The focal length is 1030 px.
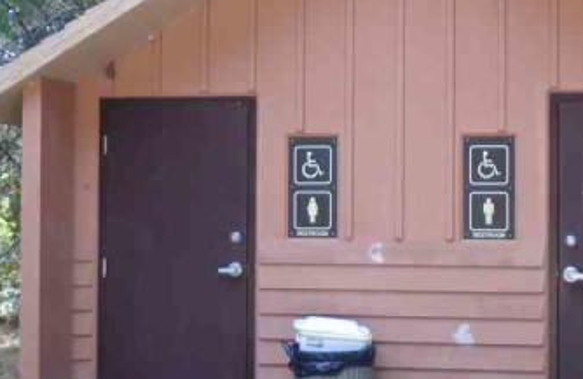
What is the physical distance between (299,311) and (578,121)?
2.16 metres

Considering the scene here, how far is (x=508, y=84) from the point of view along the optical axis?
643cm

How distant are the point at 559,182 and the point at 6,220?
926 cm

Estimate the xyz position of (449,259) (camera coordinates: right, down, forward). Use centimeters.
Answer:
(100, 44, 647)

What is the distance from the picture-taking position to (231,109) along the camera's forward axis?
6876 mm

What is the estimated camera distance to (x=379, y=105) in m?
6.62

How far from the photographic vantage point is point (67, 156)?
6997mm

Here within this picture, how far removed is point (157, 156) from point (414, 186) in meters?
1.74

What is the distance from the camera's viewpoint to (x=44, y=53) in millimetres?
6311

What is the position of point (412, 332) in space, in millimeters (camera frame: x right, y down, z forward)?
(775, 912, 6529)

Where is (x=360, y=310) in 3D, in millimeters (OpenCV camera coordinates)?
(446, 774, 6610)

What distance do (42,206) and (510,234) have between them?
2938mm

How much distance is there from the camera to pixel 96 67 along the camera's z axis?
704 centimetres

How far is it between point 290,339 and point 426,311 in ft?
2.97

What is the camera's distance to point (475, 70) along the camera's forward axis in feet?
21.3

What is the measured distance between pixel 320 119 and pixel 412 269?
1144 millimetres

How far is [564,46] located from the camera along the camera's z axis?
20.9 ft

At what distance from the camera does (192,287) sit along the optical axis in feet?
22.7
